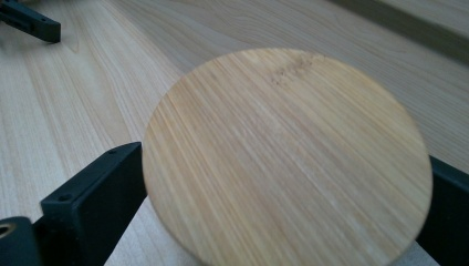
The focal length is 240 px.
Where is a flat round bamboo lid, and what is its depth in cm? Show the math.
Location: (288, 161)
Endpoints: (143, 157), (428, 157)
Size in pixels = 428 - 143 = 285 px
Real size ≈ 8.1 cm
Depth = focal length × real size / size in pixels = 240 × 8.1 / 285 = 6.8 cm
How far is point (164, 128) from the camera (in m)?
0.08
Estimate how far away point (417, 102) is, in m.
0.26
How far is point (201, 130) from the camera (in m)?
0.07
